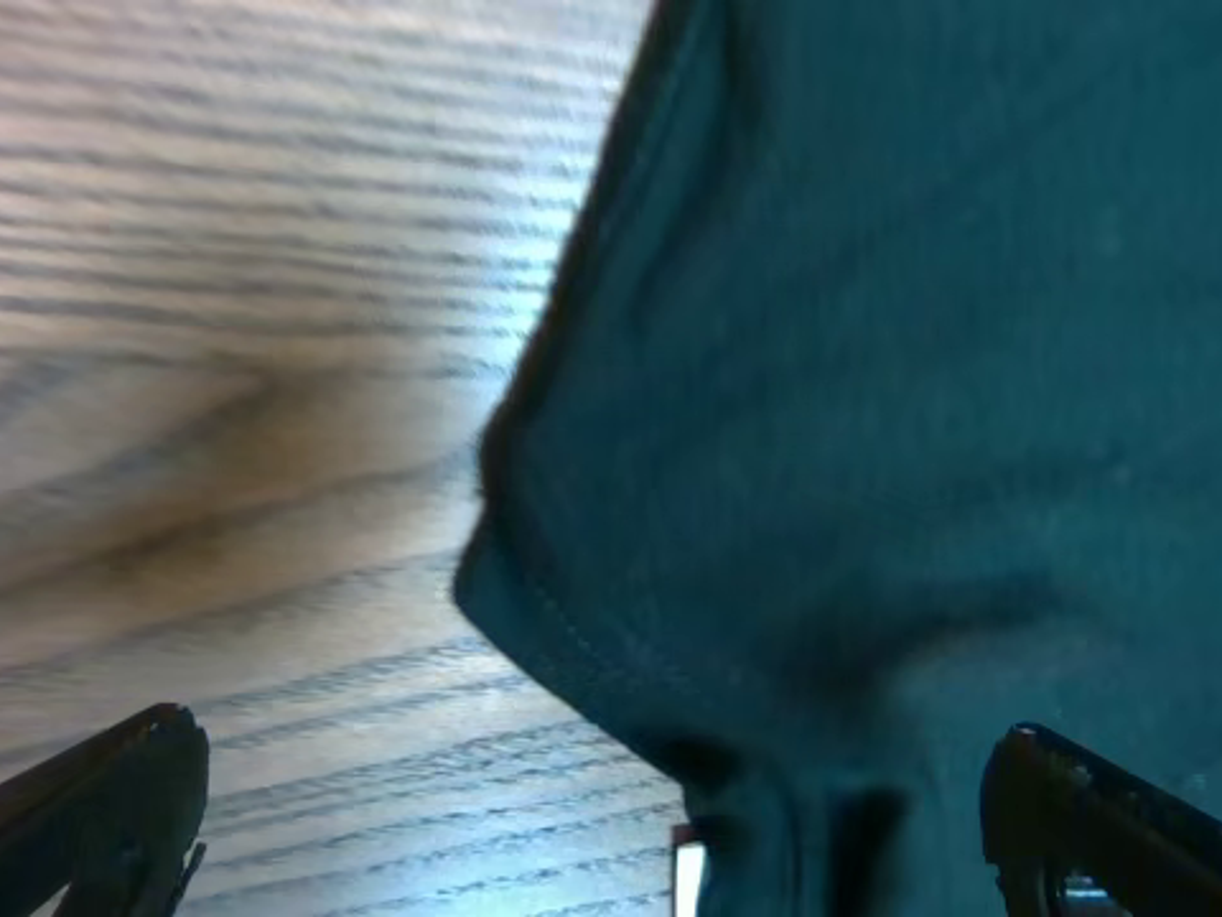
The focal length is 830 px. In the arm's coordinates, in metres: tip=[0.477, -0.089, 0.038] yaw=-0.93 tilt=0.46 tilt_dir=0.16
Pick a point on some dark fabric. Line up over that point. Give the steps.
Dark fabric: at (950, 434)
Where the gripper would land: (537, 649)
Gap right in the picture ~ 0.076 m
Gap up in the picture ~ 0.036 m
Picture right, in the arm's axes = (cos(yaw), sin(yaw)) = (cos(-0.93), sin(-0.93)) = (0.598, -0.802)
Picture up, in the arm's axes = (-sin(yaw), cos(yaw)) = (0.802, 0.598)
Move = gap right * picture right + gap up * picture up = 0.076 * (0.598, -0.802) + 0.036 * (0.802, 0.598) = (0.074, -0.039) m
Target = tip + move = (0.477, -0.089) + (0.074, -0.039) = (0.551, -0.128) m
Length of the move = sqrt(0.074**2 + (-0.039)**2) = 0.084 m
Lined up to begin with (within 0.02 m)? 0.084 >= 0.02, so no
